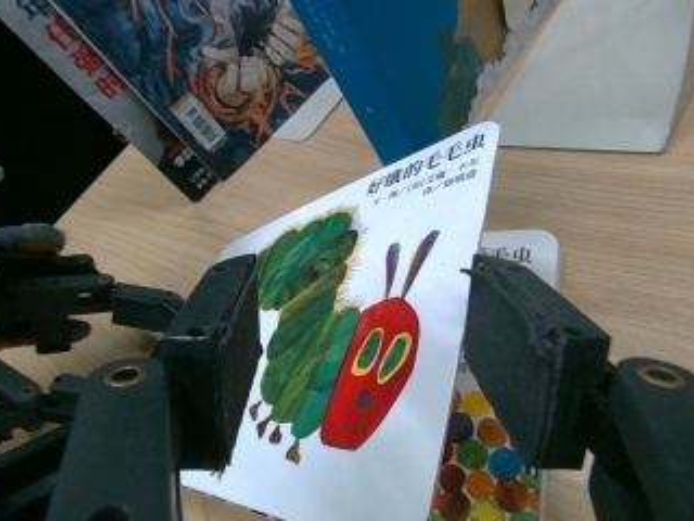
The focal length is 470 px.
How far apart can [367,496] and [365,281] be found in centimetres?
7.9

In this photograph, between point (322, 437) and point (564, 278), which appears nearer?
point (322, 437)

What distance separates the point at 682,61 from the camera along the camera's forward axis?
0.215 meters

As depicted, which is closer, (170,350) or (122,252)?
(170,350)

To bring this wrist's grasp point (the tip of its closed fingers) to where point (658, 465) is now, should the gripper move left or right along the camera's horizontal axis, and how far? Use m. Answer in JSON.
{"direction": "right", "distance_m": 0.031}

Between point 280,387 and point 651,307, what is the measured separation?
0.419 feet

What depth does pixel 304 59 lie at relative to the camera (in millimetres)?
369

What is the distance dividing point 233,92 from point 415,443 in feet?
1.033

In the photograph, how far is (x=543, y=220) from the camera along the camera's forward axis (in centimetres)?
20.2

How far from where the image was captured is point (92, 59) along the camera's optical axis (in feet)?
0.981

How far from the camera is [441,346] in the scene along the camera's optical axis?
10.9cm

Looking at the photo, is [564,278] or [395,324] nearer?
[395,324]

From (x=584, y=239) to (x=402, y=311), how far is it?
9.6 cm

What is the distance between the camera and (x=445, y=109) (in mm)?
244

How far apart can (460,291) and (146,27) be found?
0.979 feet

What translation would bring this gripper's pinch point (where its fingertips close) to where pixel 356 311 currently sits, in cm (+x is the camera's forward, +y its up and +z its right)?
(4.6, -1.1, 0.0)

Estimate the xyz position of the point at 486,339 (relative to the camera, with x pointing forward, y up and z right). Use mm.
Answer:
(93, -15, 27)

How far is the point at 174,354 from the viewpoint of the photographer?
2.68 inches

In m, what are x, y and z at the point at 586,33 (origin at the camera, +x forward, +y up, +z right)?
(0.260, 0.123, 0.129)

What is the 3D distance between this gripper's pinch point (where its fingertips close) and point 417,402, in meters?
0.029

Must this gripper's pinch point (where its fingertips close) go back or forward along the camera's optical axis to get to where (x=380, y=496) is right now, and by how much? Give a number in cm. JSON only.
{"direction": "back", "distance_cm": 1.7}

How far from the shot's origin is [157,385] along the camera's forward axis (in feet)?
0.213

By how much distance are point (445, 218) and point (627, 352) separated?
7.4 cm

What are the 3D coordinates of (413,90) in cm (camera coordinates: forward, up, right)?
(22.4, 8.0, 3.1)

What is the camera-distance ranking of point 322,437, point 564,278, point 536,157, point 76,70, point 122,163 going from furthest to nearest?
point 122,163 → point 76,70 → point 536,157 → point 564,278 → point 322,437

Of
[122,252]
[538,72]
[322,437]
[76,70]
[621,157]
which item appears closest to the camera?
[322,437]

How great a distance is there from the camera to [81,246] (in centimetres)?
42.1
